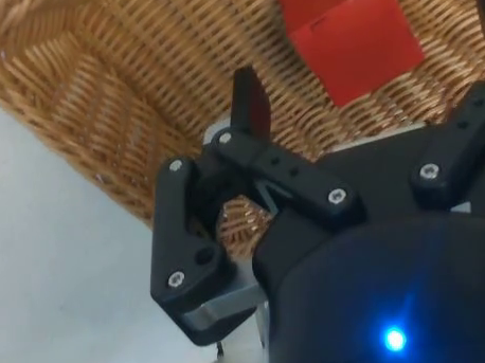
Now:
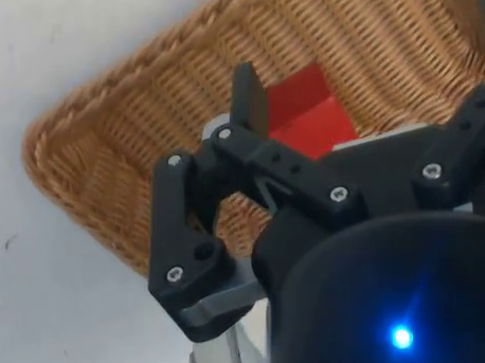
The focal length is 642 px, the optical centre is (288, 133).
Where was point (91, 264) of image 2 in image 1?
[85, 203]
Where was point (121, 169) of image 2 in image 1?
[109, 84]
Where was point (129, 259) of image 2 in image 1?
[120, 196]
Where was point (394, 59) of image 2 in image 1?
out of view
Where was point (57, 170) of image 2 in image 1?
[19, 78]
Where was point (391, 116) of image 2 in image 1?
[458, 20]
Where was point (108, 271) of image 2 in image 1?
[106, 212]
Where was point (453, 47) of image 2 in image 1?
out of view
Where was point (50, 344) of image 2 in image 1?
[44, 296]
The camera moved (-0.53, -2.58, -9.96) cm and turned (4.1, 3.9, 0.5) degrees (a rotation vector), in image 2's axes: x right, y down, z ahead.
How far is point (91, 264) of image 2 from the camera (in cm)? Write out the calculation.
Match in image 1: (85, 203)
Lens distortion: small
Without the rotation = (85, 203) rotated by (-4.1, -3.9, -0.5) degrees = (34, 254)
Disparity in x = 34 - 91 = -57 px
Pixels from centre = 34 - 288 = -254 px
Depth = (focal length * move right - pixels from centre * move ahead) / disparity = (642 * (-0.53) - (-254) * (-9.96)) / (-57) = (-340.26 - 2529.84) / (-57) = -2870.1 / (-57) = 50.4 cm
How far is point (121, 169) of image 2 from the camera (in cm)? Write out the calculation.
Match in image 1: (109, 84)
Lens distortion: small
Without the rotation = (109, 84) rotated by (-4.1, -3.9, -0.5) degrees = (61, 131)
Disparity in x = 61 - 121 = -60 px
Pixels from centre = 61 - 288 = -227 px
Depth = (focal length * move right - pixels from centre * move ahead) / disparity = (642 * (-0.53) - (-227) * (-9.96)) / (-60) = (-340.26 - 2260.92) / (-60) = -2601.18 / (-60) = 43.4 cm
